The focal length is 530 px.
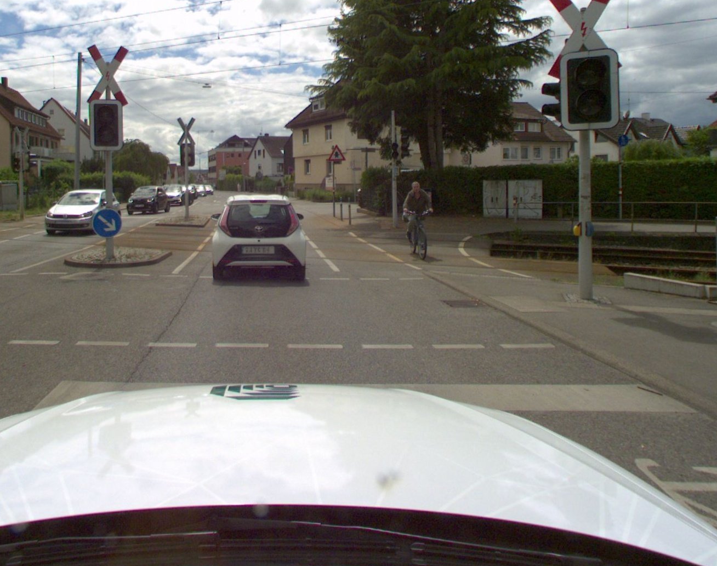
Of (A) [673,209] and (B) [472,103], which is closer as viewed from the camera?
(A) [673,209]

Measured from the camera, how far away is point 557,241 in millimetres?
17468

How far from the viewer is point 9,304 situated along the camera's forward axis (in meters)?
6.37

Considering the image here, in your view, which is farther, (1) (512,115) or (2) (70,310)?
(1) (512,115)

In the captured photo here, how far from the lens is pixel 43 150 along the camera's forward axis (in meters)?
43.3

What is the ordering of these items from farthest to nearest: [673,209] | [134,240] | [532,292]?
[673,209] → [134,240] → [532,292]

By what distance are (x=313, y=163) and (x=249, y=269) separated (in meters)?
40.5

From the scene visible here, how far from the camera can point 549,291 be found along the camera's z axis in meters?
8.49

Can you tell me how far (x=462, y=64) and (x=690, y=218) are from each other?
30.1ft

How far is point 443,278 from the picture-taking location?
9.57 meters

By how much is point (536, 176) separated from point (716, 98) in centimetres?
1893

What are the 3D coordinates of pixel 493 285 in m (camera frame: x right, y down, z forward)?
(1.95, -0.02, 8.97)

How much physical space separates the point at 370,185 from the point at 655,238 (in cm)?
1071

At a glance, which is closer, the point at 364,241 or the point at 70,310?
the point at 70,310

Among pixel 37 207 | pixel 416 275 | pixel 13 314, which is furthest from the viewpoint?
pixel 37 207

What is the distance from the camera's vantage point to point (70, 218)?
15.7 m

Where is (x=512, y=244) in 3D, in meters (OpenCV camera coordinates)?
(4.05, -1.16, 15.97)

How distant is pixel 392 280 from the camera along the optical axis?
9403 millimetres

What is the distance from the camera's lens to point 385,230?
18224 millimetres

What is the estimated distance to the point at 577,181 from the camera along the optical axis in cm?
2065

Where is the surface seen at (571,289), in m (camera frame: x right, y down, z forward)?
(2.97, 0.01, 8.74)

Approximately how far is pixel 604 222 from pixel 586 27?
43.0 feet

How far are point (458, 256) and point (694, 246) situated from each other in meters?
7.85
